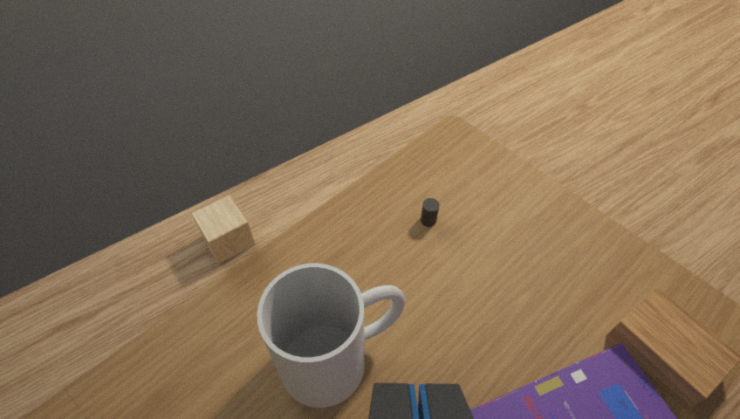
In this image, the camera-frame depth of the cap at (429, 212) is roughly 18.3 inches.
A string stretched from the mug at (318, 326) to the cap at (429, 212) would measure 5.8 inches.
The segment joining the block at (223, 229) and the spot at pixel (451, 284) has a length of 8.2 inches.
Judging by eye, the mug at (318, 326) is 16.5 inches from the camera.
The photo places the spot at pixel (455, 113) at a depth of 22.8 inches.
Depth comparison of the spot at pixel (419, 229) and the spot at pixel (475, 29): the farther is the spot at pixel (475, 29).
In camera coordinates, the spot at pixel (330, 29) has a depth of 32.6 inches.
